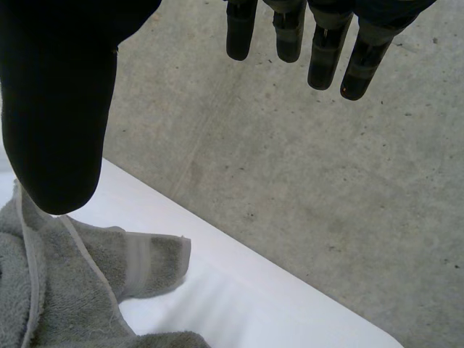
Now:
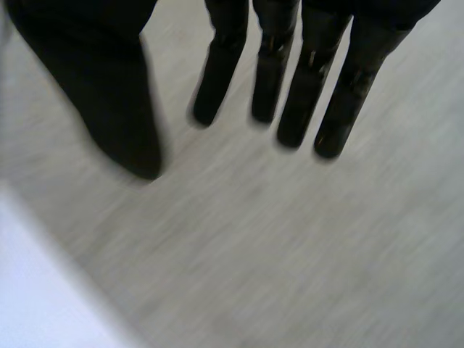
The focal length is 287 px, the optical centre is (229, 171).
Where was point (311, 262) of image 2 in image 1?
[379, 143]
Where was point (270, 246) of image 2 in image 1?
[338, 139]
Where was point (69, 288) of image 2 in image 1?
[187, 216]
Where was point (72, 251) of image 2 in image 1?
[178, 191]
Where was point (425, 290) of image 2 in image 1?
out of view
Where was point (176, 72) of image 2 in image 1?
[207, 12]
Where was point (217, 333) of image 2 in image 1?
[311, 221]
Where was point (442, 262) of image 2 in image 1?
out of view
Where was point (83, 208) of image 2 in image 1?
[173, 156]
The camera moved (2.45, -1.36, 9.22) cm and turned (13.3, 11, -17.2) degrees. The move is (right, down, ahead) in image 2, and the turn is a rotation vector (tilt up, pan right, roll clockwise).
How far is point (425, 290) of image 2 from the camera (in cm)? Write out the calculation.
In image 1: out of view, so can't triangulate
Estimated depth ~ 53.7 cm
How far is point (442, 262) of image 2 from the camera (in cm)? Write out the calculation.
In image 1: out of view, so can't triangulate
Estimated depth ~ 54.5 cm
